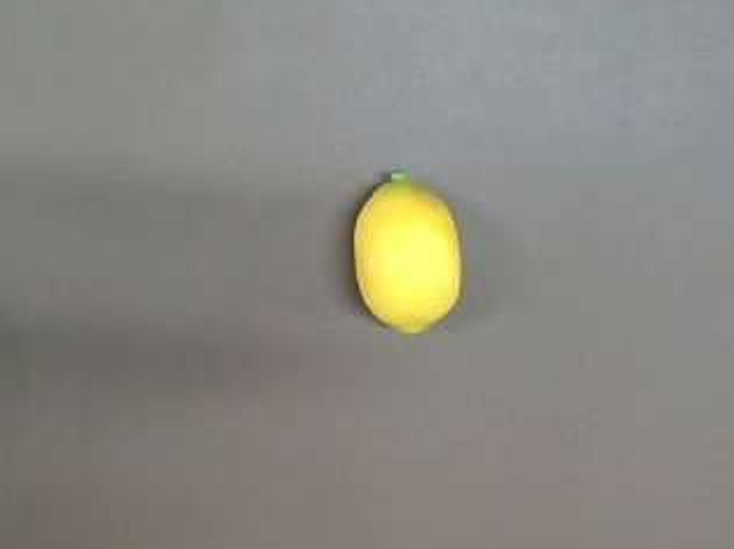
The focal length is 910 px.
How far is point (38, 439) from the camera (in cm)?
56.9
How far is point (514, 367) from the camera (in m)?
0.58
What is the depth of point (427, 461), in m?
0.59
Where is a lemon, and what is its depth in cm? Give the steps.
Position in the image: (406, 256)
Edge pixels: (408, 177), (408, 334)
Apparent size = 334 − 177 = 157 px
True size ≈ 9.0 cm
Distance from the camera = focal length × true size ÷ apparent size = 910 × 9.0 ÷ 157 = 52.2 cm
